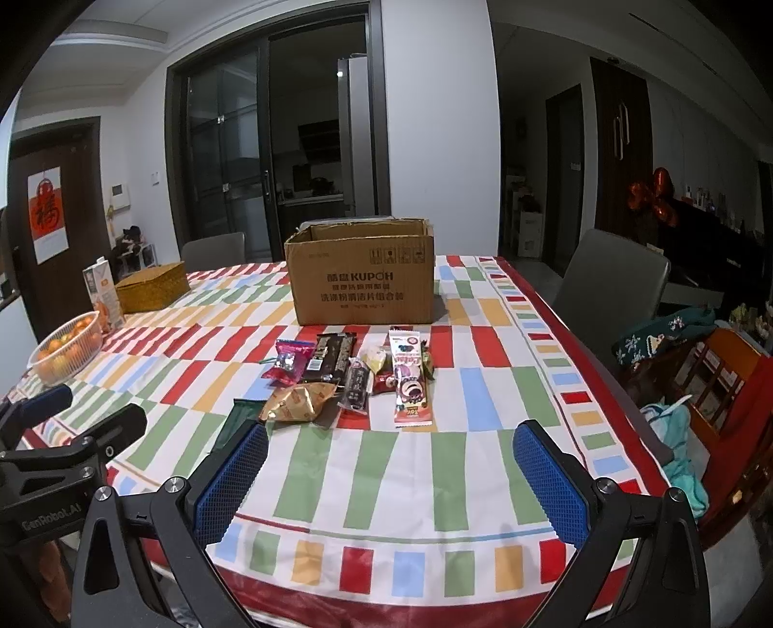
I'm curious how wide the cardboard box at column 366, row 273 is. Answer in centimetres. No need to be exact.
About 23 cm across.
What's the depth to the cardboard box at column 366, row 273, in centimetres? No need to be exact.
Around 46 cm.
